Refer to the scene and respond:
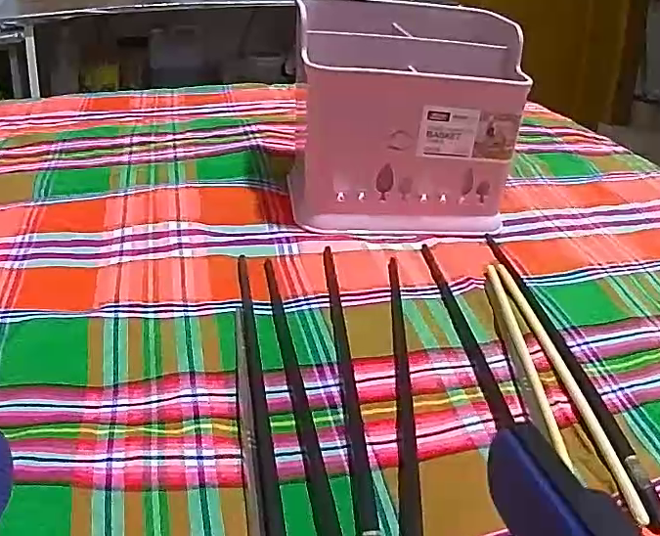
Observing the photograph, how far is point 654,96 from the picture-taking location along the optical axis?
3392 millimetres

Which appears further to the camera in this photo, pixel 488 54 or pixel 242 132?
pixel 242 132

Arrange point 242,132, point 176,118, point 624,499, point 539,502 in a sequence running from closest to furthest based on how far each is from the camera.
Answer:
1. point 539,502
2. point 624,499
3. point 242,132
4. point 176,118

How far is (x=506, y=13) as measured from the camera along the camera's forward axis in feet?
5.647

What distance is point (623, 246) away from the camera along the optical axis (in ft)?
1.326

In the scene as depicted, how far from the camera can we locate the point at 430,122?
14.28 inches

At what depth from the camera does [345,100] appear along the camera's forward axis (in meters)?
0.349

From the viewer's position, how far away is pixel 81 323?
287 millimetres

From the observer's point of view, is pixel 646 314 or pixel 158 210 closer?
pixel 646 314

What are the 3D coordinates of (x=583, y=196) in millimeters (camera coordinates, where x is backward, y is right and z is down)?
(-476, 216, -59)

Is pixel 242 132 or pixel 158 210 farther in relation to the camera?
pixel 242 132

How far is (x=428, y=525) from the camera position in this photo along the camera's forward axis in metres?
0.210

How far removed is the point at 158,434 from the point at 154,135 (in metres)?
0.329

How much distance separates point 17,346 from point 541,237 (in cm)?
34.1

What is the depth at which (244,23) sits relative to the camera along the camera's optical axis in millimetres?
1660

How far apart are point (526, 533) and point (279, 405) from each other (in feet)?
0.575

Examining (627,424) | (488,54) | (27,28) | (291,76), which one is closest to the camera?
(627,424)

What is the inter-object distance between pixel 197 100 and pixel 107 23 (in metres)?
1.080

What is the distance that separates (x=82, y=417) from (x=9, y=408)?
0.116 feet

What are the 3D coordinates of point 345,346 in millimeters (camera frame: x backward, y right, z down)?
(-294, 8, 39)

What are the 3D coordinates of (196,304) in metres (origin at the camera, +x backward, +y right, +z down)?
(-0.311, -0.070, 0.020)

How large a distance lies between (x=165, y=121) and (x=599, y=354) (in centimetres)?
43.0

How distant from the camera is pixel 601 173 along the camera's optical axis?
51.4 cm
